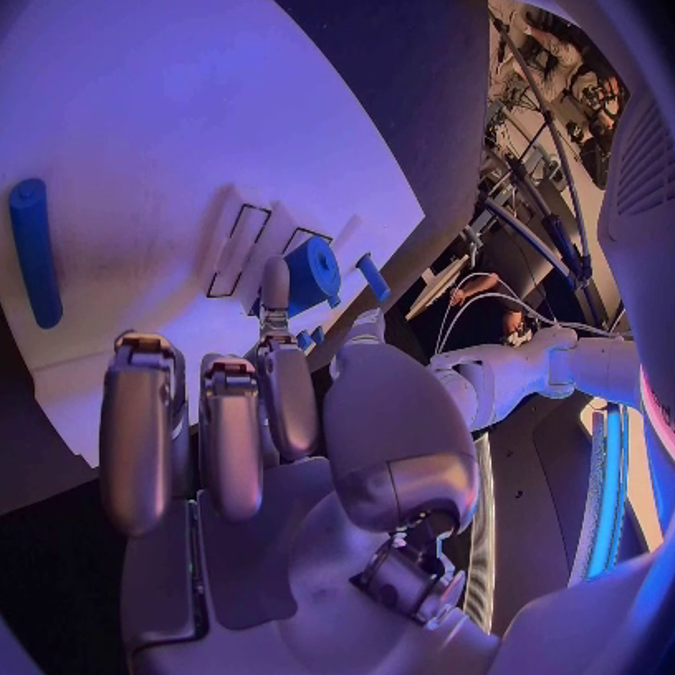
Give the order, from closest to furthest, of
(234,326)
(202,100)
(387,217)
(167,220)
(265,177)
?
(202,100), (167,220), (265,177), (234,326), (387,217)

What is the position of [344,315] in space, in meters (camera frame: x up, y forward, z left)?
(0.032, 0.404, -0.014)

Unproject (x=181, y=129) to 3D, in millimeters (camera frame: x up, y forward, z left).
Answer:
(61, 53, 54)

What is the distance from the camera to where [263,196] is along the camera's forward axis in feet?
0.339

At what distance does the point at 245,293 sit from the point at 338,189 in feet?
0.274

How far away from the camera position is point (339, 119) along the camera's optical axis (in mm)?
96

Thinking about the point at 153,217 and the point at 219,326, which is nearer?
the point at 153,217

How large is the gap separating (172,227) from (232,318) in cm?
9.3

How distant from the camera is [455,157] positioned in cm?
21.8

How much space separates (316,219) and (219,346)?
0.123m

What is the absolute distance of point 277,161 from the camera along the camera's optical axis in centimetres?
9.3

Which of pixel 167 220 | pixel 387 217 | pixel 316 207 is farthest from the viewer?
pixel 387 217

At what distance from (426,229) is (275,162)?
317 mm

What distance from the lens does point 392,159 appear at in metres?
0.150

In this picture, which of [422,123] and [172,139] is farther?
[422,123]

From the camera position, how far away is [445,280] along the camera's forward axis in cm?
156.4

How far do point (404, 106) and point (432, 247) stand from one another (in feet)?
1.310

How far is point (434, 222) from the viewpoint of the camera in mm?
350

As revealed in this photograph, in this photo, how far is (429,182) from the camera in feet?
0.741

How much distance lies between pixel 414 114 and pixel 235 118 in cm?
13.2

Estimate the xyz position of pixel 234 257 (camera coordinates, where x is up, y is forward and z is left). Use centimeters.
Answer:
(3.4, 10.7, 5.4)

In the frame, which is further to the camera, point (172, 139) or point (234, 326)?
point (234, 326)

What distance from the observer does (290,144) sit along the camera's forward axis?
0.297 feet
